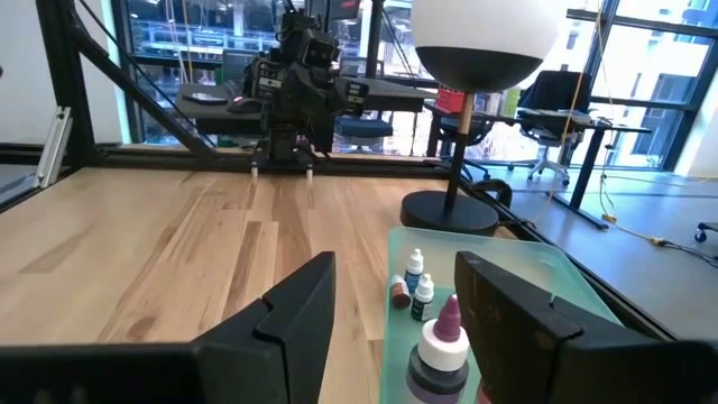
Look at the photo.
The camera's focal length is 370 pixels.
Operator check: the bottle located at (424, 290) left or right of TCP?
Easy: right.
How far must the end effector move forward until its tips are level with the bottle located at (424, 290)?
0.205 m forward.
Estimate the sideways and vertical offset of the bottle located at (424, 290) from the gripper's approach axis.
Move 0.046 m right and 0.147 m down.
